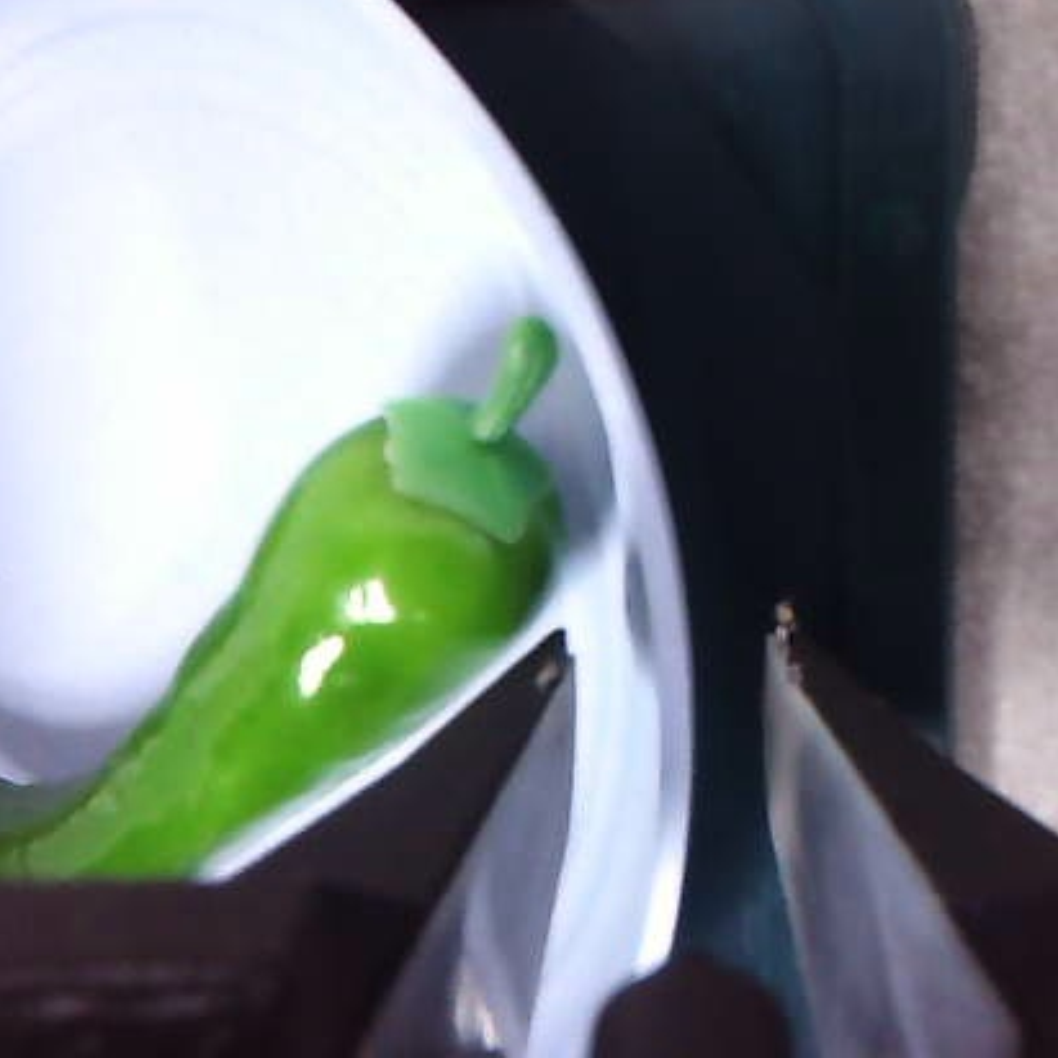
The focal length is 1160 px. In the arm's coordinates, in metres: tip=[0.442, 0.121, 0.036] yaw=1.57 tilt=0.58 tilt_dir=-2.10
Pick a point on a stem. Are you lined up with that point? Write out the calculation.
Stem: pixel (513, 377)
Going straight down, the gripper lands at: (670, 660)
Gap right in the picture ≈ -0.016 m
Gap up in the picture ≈ 0.032 m
Picture right, in the arm's axes = (cos(yaw), sin(yaw)) = (cos(1.57), sin(1.57)) = (0.001, 1.000)
Picture up, in the arm's axes = (-sin(yaw), cos(yaw)) = (-1.000, 0.001)
Move = gap right × picture right + gap up × picture up = -0.016 × (0.001, 1.000) + 0.032 × (-1.000, 0.001) = (-0.032, -0.016) m
Target = tip + move = (0.442, 0.121) + (-0.032, -0.016) = (0.410, 0.105) m
Length of the move = √((-0.032)² + (-0.016)²) = 0.036 m
Lined up (within 0.02 m)? 0.036 ≥ 0.02, so no
